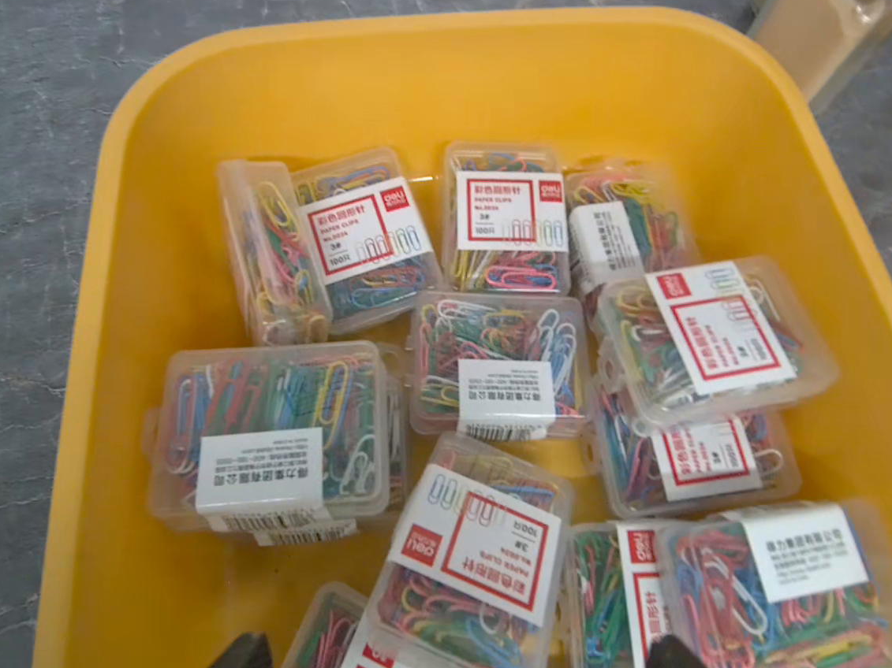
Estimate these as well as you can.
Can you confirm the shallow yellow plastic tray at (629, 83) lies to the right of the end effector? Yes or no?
yes
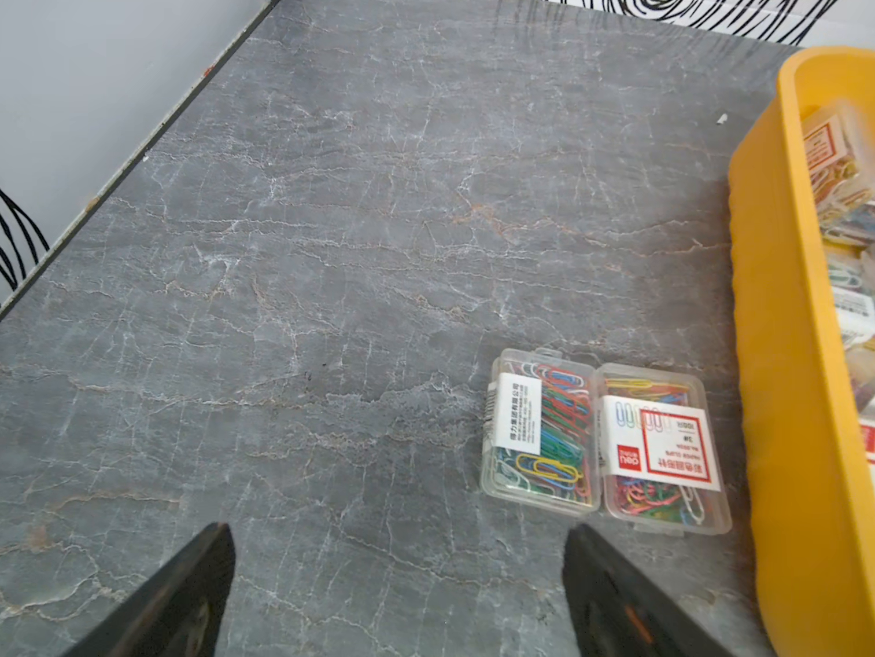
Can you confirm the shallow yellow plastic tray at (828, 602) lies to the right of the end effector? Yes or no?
yes
